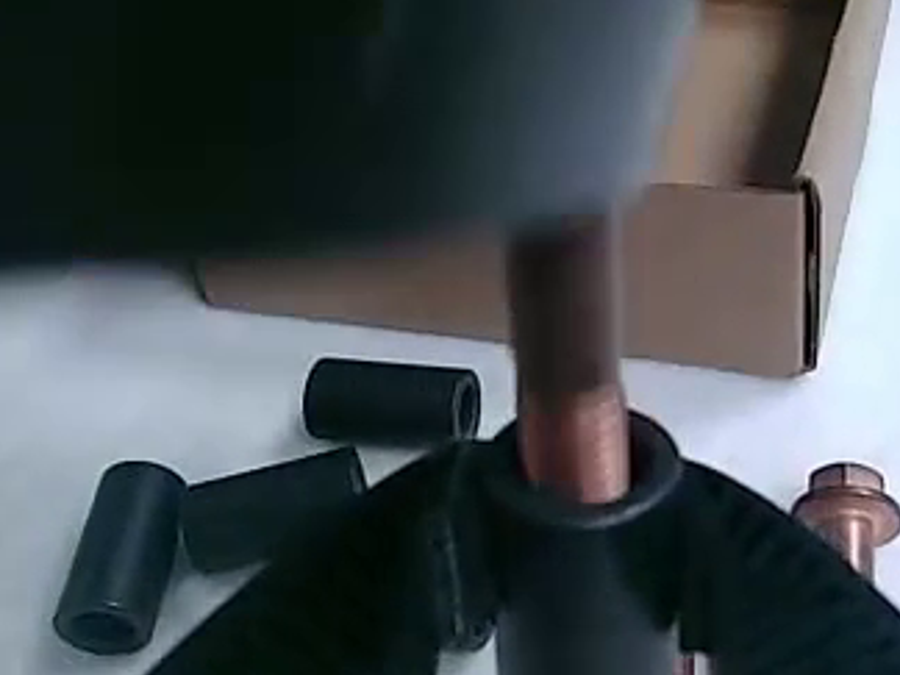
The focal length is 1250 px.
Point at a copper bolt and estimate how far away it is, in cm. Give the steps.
Position in the image: (848, 509)
Edge pixels: (813, 472), (887, 539)
Size in pixels = √((887 - 813)² + (539 - 472)²) = 100 px
Real size ≈ 1.9 cm
Distance from the camera = focal length · real size / size in pixels = 1250 · 1.9 / 100 = 23.8 cm
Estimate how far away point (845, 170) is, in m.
0.300
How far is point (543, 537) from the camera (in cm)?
12.0
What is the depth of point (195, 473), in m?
0.278
